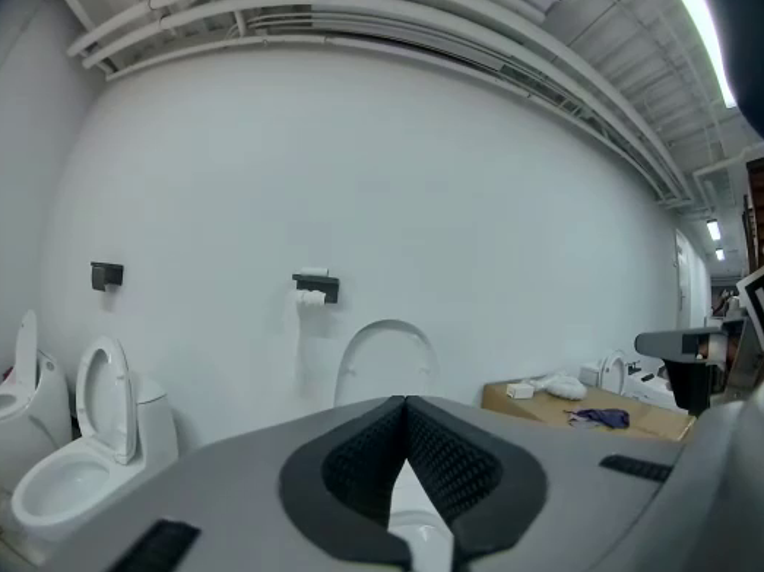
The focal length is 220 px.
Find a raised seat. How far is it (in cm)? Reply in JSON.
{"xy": [384, 355], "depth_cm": 71.1}
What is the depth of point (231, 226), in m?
0.768
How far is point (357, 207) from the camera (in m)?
0.894
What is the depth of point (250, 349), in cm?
78.1
